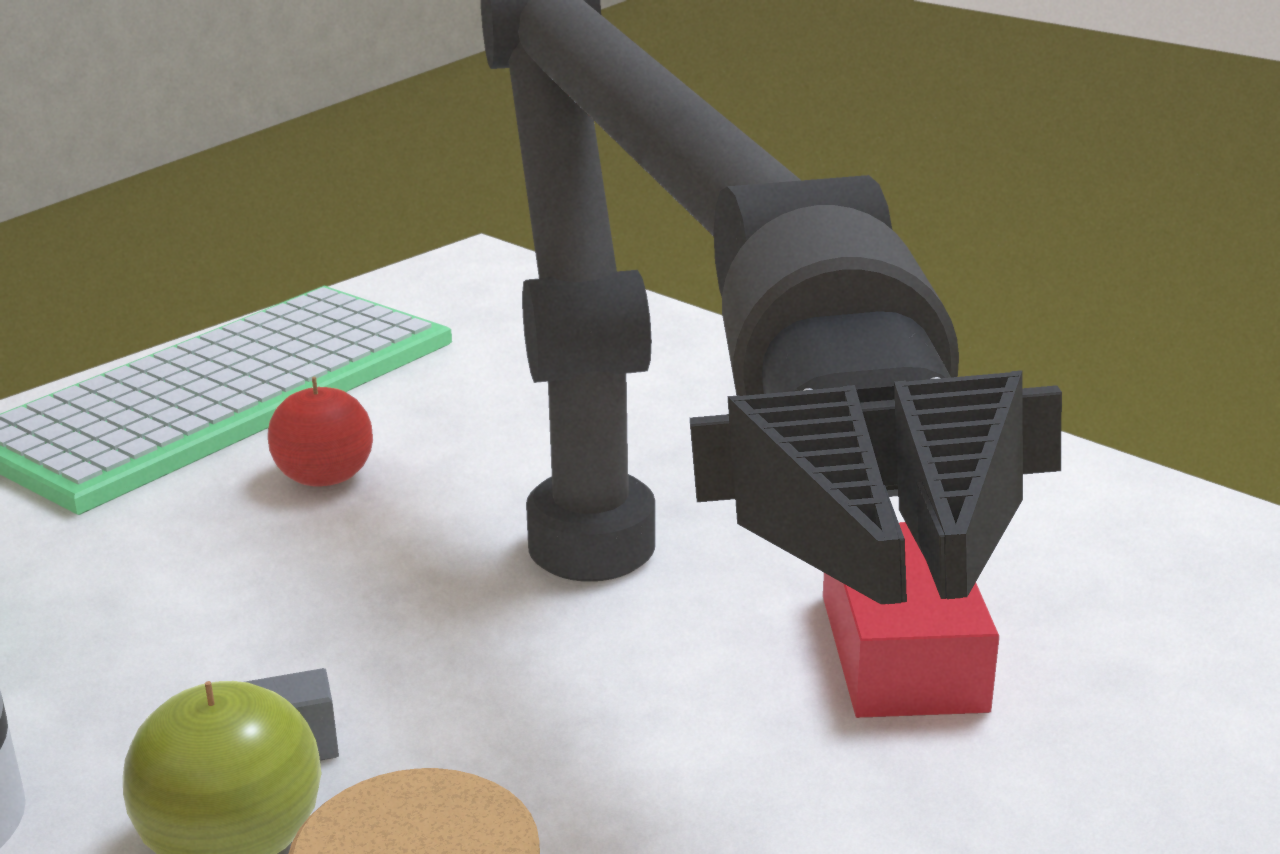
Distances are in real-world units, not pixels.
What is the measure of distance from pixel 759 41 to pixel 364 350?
13.916 ft

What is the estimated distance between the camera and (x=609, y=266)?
798 millimetres

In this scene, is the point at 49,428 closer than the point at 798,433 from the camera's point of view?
No

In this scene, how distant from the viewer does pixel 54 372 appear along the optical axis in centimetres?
290.1

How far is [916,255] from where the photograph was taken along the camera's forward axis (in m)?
3.382

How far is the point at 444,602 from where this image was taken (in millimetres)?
820

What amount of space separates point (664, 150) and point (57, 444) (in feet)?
1.521

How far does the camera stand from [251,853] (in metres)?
0.619

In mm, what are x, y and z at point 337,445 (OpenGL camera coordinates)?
(-171, -10, -901)

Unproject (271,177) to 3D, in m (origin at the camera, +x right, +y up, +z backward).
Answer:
(-0.902, 0.611, -3.904)

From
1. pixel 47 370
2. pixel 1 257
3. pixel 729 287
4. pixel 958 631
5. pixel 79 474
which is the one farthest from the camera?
pixel 1 257

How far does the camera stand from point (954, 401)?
0.410 metres

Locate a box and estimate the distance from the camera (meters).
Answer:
[914, 646], 0.713 meters

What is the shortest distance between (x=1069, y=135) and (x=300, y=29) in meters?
2.065

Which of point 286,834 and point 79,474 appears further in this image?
point 79,474

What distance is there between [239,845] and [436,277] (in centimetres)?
67.1

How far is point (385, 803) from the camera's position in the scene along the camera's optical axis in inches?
18.52

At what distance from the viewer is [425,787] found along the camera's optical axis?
47.7 centimetres
